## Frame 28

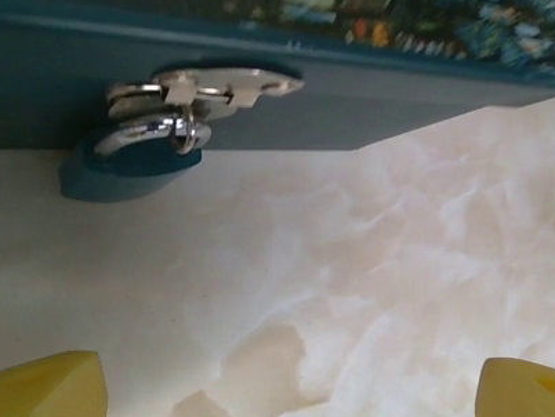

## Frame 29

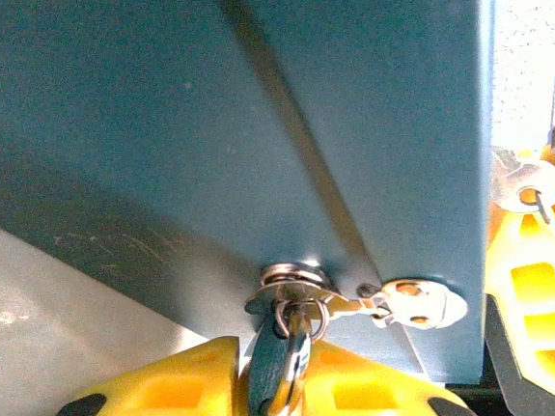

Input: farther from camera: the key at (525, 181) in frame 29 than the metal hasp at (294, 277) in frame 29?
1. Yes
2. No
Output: 1
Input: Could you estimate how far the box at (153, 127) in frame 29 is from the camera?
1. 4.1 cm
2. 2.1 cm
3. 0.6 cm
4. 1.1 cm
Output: 1
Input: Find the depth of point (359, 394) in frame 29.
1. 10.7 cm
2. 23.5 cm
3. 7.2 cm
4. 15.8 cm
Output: 3
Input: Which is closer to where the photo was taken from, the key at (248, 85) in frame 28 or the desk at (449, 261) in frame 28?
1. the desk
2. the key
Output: 2
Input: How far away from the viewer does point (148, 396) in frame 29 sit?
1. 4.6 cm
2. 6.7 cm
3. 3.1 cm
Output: 2
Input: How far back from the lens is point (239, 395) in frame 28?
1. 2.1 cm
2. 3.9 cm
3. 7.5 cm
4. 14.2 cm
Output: 4
